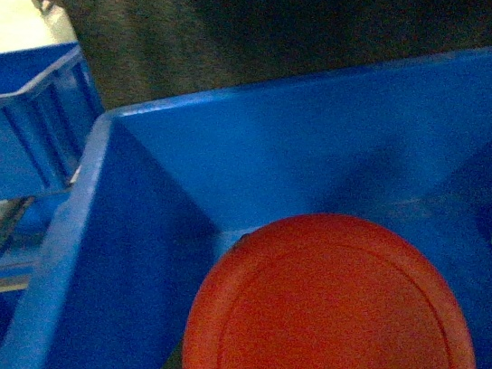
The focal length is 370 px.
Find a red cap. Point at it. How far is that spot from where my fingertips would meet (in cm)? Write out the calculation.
Where the fingertips would meet: at (285, 279), depth ~ 10.0 cm
Red cap: at (301, 344), depth ~ 6.3 cm
Ahead = object depth - fingertip depth = 6.3 - 10.0 = -3.7 cm
Right of the fingertips ~ 0.0 cm
Down from the fingertips ~ 0.3 cm
Total distance = sqrt(ahead**2 + right**2 + down**2) = sqrt((-3.7)**2 + 0.0**2 + 0.3**2) = 3.7 cm
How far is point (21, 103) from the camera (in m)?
0.515
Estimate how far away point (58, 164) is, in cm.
61.2
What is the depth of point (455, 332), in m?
0.064
